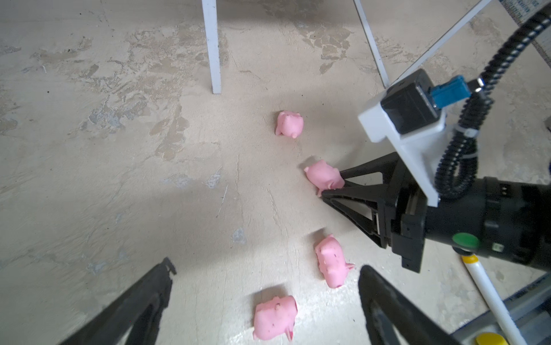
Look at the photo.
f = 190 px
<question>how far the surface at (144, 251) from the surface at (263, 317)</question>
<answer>14.0 centimetres</answer>
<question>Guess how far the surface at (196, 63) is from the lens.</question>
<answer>28.7 centimetres</answer>
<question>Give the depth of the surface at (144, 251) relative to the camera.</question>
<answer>20.8 centimetres</answer>
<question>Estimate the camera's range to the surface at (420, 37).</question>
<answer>38.1 centimetres</answer>
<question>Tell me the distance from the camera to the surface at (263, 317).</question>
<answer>18.5 centimetres</answer>
